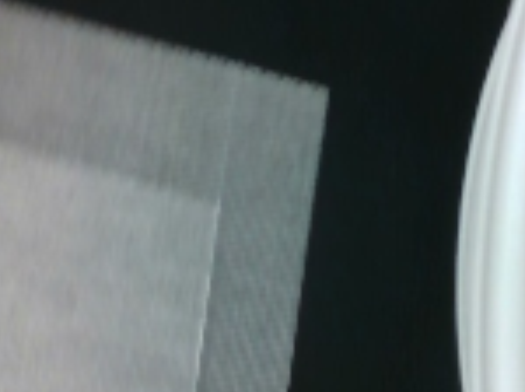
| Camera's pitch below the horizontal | 77 deg |
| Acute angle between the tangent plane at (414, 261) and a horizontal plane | 0 deg |
